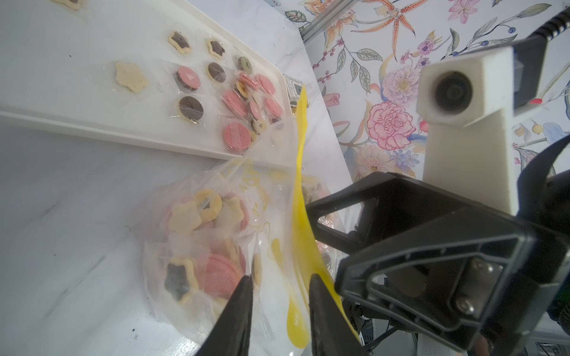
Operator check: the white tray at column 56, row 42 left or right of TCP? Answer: Left.
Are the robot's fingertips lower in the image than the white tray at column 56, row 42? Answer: Yes.
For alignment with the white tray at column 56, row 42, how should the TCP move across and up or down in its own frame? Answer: Left 20.4 cm / up 10.6 cm.
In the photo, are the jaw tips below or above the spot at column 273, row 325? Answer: Above.
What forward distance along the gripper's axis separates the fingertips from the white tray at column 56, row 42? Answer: 14.9 cm.
